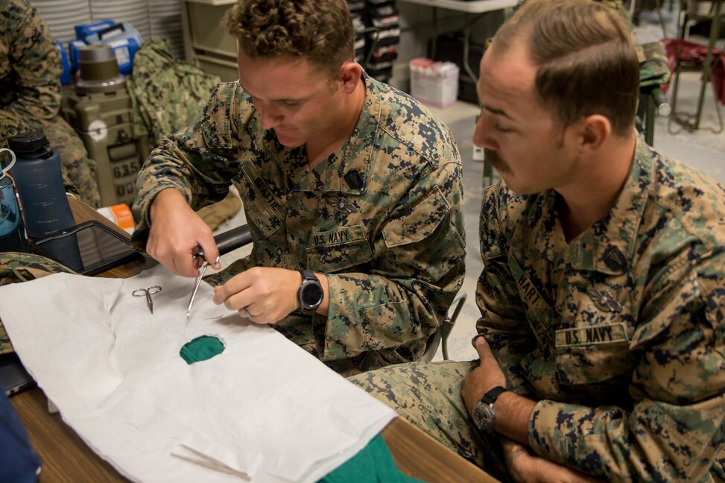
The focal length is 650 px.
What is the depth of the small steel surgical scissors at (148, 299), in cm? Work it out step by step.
Edges: (132, 291), (160, 291)
Real size parallel to the image plane: about 5.1 cm
Size in the image = 160 - 132 = 28 px
Depth = focal length * real size / size in the image = 650 * 5.1 / 28 = 118.4 cm
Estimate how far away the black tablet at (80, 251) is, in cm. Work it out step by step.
Edges: (32, 243), (140, 258)
Real size parallel to the image plane: about 22.8 cm
Size in the image = sqrt((140 - 32)^2 + (258 - 243)^2) = 109 px
Depth = focal length * real size / size in the image = 650 * 22.8 / 109 = 136.0 cm
